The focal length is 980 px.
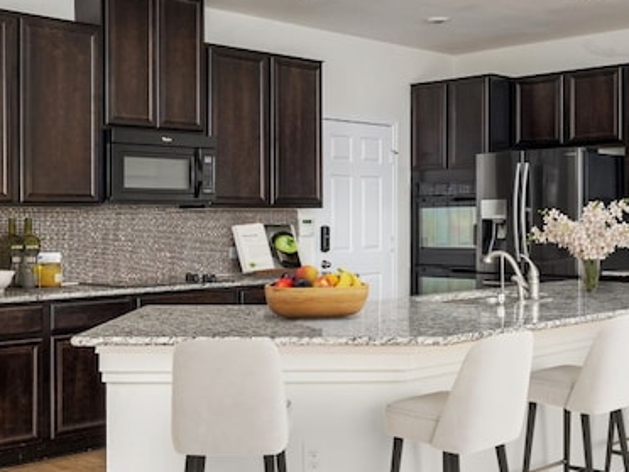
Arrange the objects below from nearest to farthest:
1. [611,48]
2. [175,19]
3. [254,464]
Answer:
1. [254,464]
2. [175,19]
3. [611,48]

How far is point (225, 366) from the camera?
9.77 ft

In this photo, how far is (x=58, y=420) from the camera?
5244 mm

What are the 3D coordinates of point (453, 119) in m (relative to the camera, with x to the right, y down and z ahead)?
(1.15, -0.96, 8.03)

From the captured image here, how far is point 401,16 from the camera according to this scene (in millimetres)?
7024

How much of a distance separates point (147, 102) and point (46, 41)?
71 cm

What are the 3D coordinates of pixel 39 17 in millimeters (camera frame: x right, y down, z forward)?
(-1505, -1197, 5401)

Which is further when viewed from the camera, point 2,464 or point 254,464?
point 2,464

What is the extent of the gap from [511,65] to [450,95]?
2.30 ft

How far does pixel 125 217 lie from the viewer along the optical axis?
634 cm

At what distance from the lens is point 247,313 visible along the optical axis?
4.05m

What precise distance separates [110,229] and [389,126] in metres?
2.89

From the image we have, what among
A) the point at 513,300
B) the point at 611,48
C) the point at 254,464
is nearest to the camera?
the point at 254,464

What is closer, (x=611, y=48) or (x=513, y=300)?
(x=513, y=300)

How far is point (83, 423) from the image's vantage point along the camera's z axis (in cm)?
537

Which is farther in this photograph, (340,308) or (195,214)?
(195,214)

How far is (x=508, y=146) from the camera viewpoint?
7.96 metres

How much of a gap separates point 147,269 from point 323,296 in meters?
2.99

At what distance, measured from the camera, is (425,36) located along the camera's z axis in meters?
7.83

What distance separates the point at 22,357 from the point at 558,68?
197 inches

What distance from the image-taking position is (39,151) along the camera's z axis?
17.8 ft

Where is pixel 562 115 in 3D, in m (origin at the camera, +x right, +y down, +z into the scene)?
(1.94, -0.94, 7.59)

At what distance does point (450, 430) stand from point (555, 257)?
4.63m
